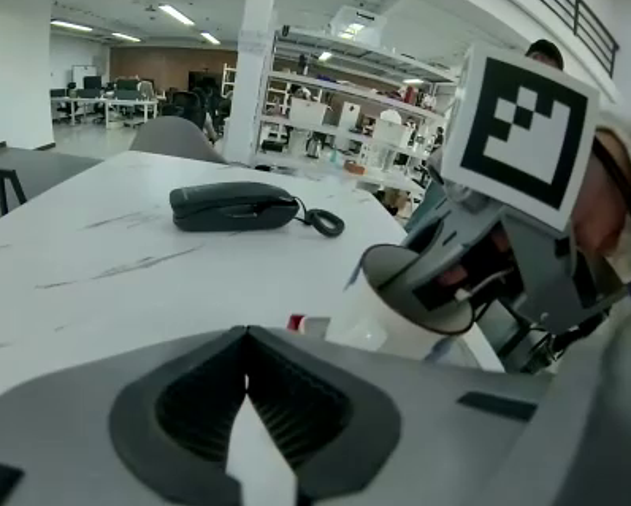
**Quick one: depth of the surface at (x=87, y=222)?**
approx. 232 mm

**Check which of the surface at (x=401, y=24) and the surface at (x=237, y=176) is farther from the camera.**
the surface at (x=401, y=24)

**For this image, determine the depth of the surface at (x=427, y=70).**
approx. 1907 mm

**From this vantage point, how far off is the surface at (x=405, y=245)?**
approx. 216 mm

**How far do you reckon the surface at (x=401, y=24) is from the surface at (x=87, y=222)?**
approx. 4165 mm

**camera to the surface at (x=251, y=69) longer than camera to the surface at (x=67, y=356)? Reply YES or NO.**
YES

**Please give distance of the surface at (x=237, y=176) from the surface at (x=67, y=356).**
approx. 482 mm

